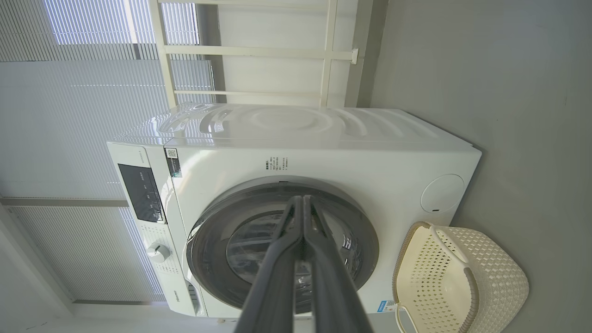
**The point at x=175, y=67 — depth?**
102.4 cm

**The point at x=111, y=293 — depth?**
175.1 cm

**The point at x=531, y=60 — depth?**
36.9 cm

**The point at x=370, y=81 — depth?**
104.4 cm

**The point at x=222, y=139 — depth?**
45.4 cm

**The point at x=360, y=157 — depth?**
44.1 cm

